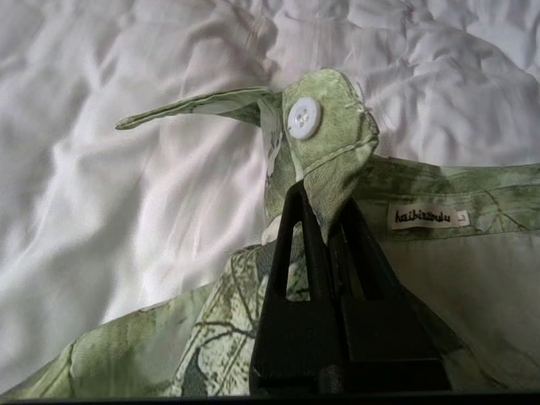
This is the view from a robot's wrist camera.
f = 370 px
| the surface at (495, 225) depth (centimetres) | 23 |
| the surface at (433, 248) distance from viewpoint (centimetres) | 22 |
| the surface at (232, 166)/the surface at (79, 44) farther from lens | surface at (79, 44) |
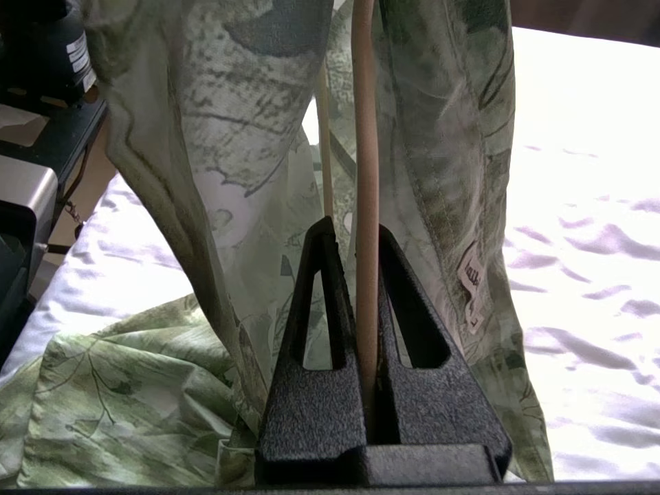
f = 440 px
| the surface at (16, 111) depth (centimetres) | 51 |
| the surface at (227, 298) distance from viewpoint (centimetres) | 15 |
| the surface at (421, 179)/the surface at (2, 353) farther from lens | surface at (2, 353) |
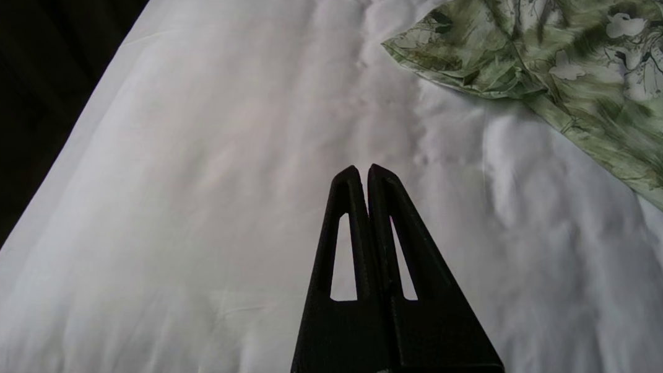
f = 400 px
| the surface at (662, 80) depth (centimetres) | 39 |
| the surface at (475, 366) distance from viewpoint (centimetres) | 7 |
| the surface at (62, 222)/the surface at (557, 10) farther from lens | surface at (557, 10) |
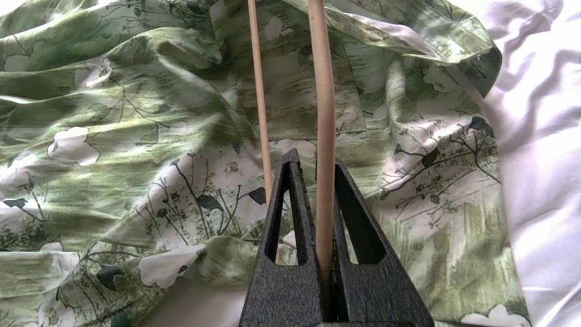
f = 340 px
| the surface at (65, 70) depth (centimetres) | 33 |
| the surface at (448, 232) distance from viewpoint (centimetres) | 27 |
| the surface at (416, 244)/the surface at (292, 38) farther from lens | surface at (292, 38) |
